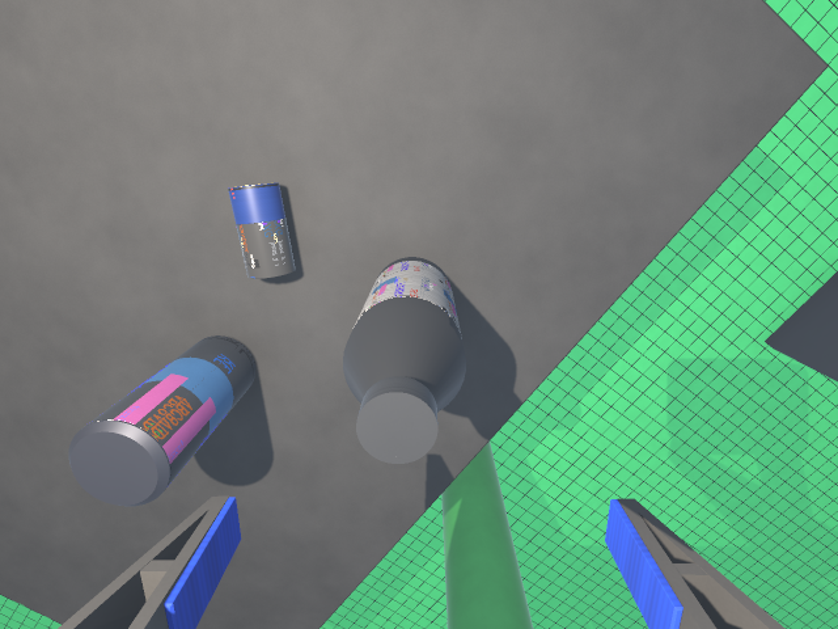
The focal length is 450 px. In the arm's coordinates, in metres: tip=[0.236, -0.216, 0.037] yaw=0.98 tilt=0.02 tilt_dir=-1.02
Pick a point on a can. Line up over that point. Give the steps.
Can: pixel (161, 423)
Going straight down, the gripper lands at: (423, 444)
Gap right in the picture ≈ -0.142 m
Gap up in the picture ≈ -0.033 m (as if seen from straight overhead; perspective puts the point's pixel above the landing spot)
Picture right, in the arm's axes = (cos(yaw), sin(yaw)) = (cos(0.98), sin(0.98)) = (0.557, 0.830)
Picture up, in the arm's axes = (-sin(yaw), cos(yaw)) = (-0.830, 0.557)
Move = gap right × picture right + gap up × picture up = -0.142 × (0.557, 0.830) + (-0.033) × (-0.830, 0.557) = (-0.052, -0.136) m
Target = tip + move = (0.236, -0.216) + (-0.052, -0.136) = (0.184, -0.352) m
Distance to move = √((-0.052)² + (-0.136)²) = 0.146 m
Lined up before the move (within 0.02 m)? 0.146 ≥ 0.02, so no
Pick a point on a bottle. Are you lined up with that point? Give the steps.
Bottle: pixel (405, 357)
Going straight down, the gripper lands at: (423, 444)
Gap right in the picture ≈ -0.008 m
Gap up in the picture ≈ 0.024 m
Picture right, in the arm's axes = (cos(yaw), sin(yaw)) = (cos(0.98), sin(0.98)) = (0.557, 0.830)
Picture up, in the arm's axes = (-sin(yaw), cos(yaw)) = (-0.830, 0.557)
Move = gap right × picture right + gap up × picture up = -0.008 × (0.557, 0.830) + 0.024 × (-0.830, 0.557) = (-0.024, 0.007) m
Target = tip + move = (0.236, -0.216) + (-0.024, 0.007) = (0.212, -0.209) m
Distance to move = √((-0.024)² + 0.007²) = 0.025 m
Lined up (within 0.02 m)? 0.025 ≥ 0.02, so no
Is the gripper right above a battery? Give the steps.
Battery: pixel (262, 229)
Going straight down, the gripper lands at: (423, 444)
Gap right in the picture ≈ -0.107 m
Gap up in the picture ≈ 0.061 m
Picture right, in the arm's axes = (cos(yaw), sin(yaw)) = (cos(0.98), sin(0.98)) = (0.557, 0.830)
Picture up, in the arm's axes = (-sin(yaw), cos(yaw)) = (-0.830, 0.557)
Move = gap right × picture right + gap up × picture up = -0.107 × (0.557, 0.830) + 0.061 × (-0.830, 0.557) = (-0.110, -0.055) m
Target = tip + move = (0.236, -0.216) + (-0.110, -0.055) = (0.126, -0.271) m
Distance to move = √((-0.110)² + (-0.055)²) = 0.123 m
Lined up (within 0.02 m)? 0.123 ≥ 0.02, so no
